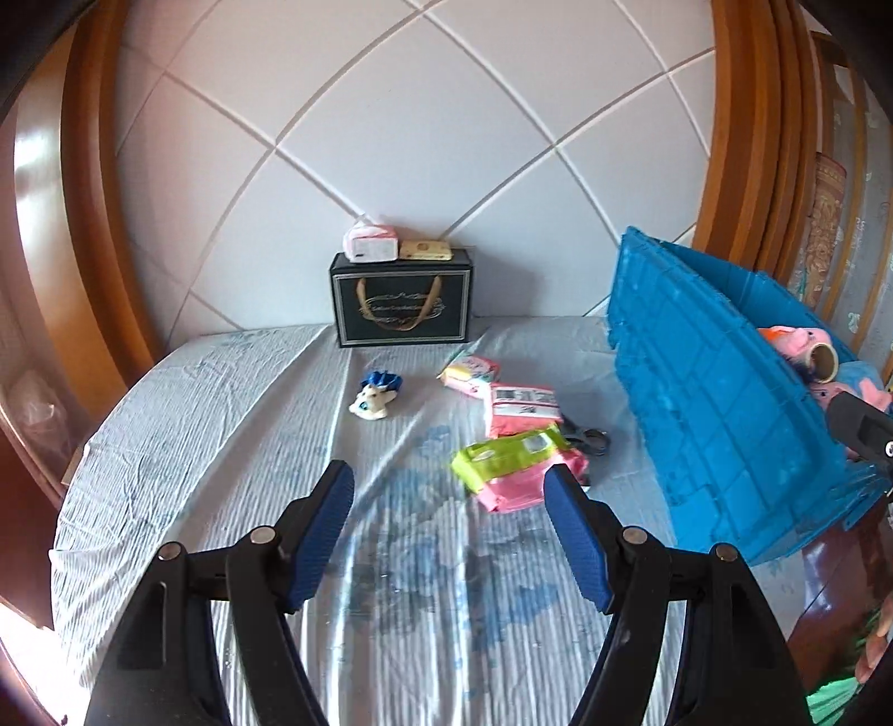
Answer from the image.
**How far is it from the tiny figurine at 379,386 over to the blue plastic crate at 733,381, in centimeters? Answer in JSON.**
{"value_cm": 50}

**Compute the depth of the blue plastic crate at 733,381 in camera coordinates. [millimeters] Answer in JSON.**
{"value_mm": 250}

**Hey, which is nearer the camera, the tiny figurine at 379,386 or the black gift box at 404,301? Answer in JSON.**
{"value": "tiny figurine"}

